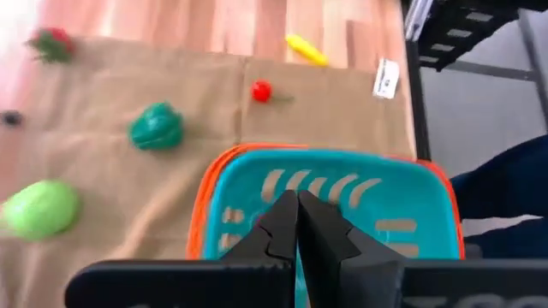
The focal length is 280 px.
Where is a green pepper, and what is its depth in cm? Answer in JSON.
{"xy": [157, 127], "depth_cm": 27.4}
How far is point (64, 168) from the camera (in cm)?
28.5
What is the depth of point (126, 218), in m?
0.283
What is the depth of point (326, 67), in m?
0.377
